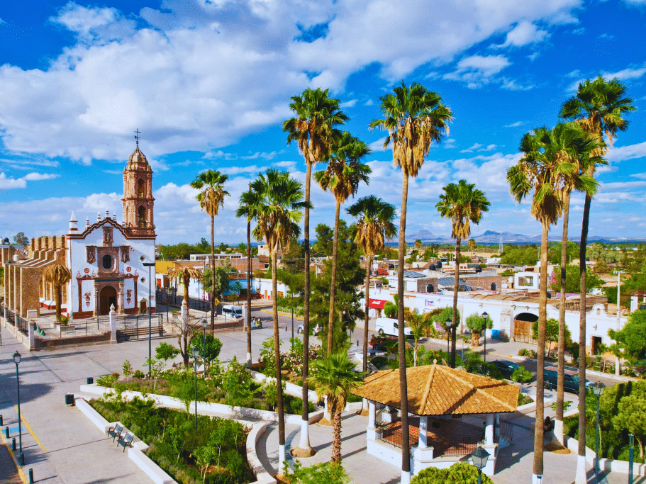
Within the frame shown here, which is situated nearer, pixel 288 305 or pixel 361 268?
pixel 361 268

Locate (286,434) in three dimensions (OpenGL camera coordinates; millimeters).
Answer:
(-1402, -7417, -17791)

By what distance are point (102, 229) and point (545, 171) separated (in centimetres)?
3939

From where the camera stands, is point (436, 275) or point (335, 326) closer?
point (335, 326)

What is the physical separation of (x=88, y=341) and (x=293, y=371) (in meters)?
18.7

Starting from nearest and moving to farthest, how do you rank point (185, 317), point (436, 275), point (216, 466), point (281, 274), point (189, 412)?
point (216, 466) < point (189, 412) < point (185, 317) < point (281, 274) < point (436, 275)

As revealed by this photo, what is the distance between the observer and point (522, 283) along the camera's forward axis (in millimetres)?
58521

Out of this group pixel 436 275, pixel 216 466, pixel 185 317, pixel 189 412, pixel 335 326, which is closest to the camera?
pixel 216 466

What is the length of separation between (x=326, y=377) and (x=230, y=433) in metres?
4.87

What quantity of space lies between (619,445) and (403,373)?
1031 cm

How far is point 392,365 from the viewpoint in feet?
82.1

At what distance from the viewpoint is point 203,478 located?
44.2 feet

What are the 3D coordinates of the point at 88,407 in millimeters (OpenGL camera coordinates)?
(-10101, -7158, -19672)

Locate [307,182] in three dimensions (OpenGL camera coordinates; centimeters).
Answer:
(-59, 220, -1710)

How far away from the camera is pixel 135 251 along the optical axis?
44.5m

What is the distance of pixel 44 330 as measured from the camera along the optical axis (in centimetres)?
3444

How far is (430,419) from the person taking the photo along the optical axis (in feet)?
61.1

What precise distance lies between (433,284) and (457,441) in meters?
34.1

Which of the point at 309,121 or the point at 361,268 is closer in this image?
the point at 309,121

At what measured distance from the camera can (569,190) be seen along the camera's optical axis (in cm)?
1368

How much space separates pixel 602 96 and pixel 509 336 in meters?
27.1

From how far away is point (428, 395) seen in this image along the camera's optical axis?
15.3m

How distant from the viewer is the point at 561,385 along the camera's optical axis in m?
15.8
